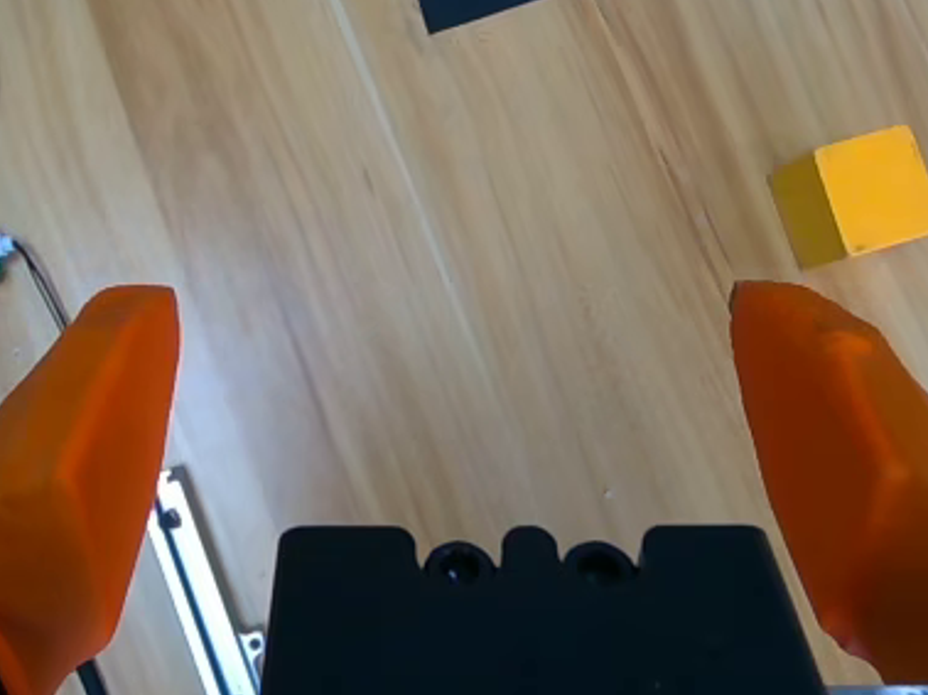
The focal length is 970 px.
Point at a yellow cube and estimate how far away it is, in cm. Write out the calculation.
Location: (858, 195)
Endpoints: (840, 144), (872, 250)
Size in the image = √((872 − 840)² + (250 − 144)²) = 111 px
Real size ≈ 3.9 cm
Distance = focal length × real size / size in the image = 970 × 3.9 / 111 = 34.1 cm
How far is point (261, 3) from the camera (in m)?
0.372
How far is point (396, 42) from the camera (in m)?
0.373
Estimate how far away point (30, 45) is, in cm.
36.3
